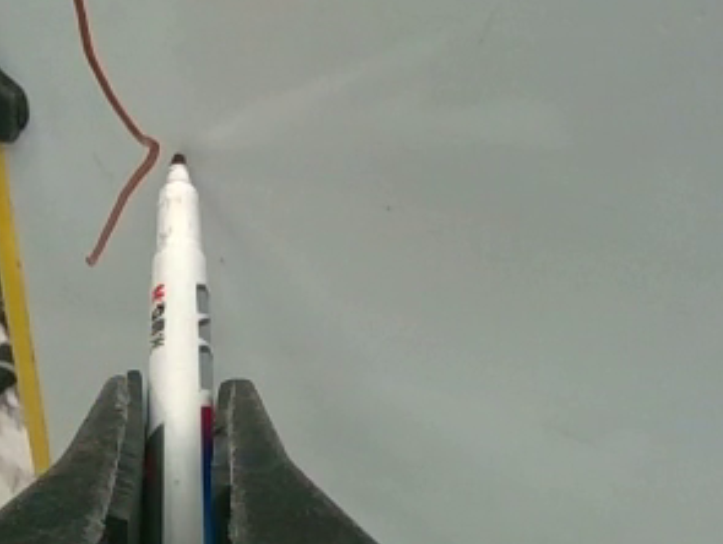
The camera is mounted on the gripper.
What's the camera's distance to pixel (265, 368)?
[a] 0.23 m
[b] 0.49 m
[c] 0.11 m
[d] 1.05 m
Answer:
[a]
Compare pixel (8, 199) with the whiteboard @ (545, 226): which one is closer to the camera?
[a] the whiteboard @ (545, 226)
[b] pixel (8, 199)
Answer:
[a]
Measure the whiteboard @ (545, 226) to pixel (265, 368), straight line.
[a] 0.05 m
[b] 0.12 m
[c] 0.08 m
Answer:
[c]
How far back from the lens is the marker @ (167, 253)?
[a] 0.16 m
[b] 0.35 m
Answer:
[a]
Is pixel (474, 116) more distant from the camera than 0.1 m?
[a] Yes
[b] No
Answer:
[a]
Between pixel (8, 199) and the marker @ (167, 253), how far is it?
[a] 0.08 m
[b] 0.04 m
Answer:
[a]
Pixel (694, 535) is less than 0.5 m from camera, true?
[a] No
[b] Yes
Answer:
[b]
